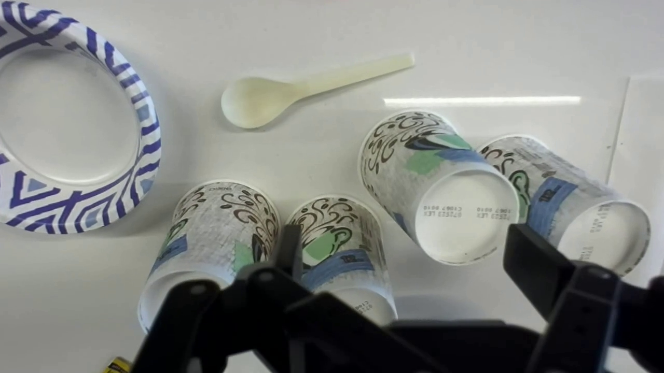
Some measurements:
Question: Where along the depth axis is the pale cream spoon at (310, 87), counting from the camera? Answer in mm. Leave out the unit.
Answer: 285

Question: Checking: how far is the round white paper plate at (148, 119) from the pale cream spoon at (310, 87)? Answer in mm. Leave out the unit.
Answer: 115

Question: For the round white paper plate at (148, 119) and the surface at (425, 104), whose distance to the camera is larger?
Answer: surface at (425, 104)

